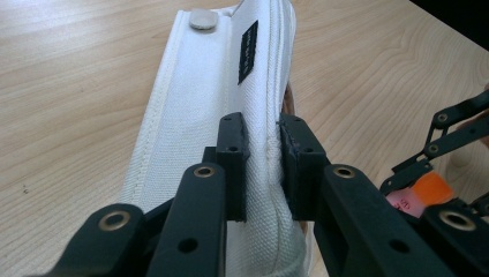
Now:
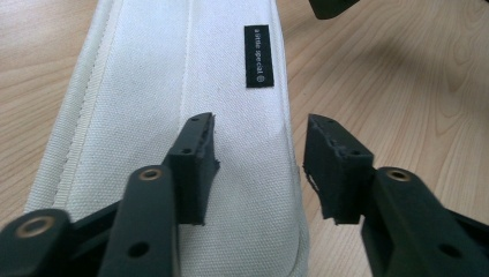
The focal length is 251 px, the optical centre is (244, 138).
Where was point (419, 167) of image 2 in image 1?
hidden
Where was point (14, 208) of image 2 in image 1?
hidden
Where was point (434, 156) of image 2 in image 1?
hidden
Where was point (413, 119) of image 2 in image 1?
hidden
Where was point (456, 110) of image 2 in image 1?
[466, 160]
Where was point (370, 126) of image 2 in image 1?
[386, 171]
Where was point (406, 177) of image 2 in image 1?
on the gripper
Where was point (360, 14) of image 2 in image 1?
[380, 69]
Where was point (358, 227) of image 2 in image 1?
hidden
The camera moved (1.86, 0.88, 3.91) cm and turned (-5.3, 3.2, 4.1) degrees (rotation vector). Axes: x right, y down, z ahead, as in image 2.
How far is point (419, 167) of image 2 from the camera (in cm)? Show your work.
Match in image 1: hidden, so can't triangulate
Depth: about 18.3 cm
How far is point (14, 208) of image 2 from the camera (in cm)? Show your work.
Match in image 1: hidden, so can't triangulate
Depth: about 10.5 cm
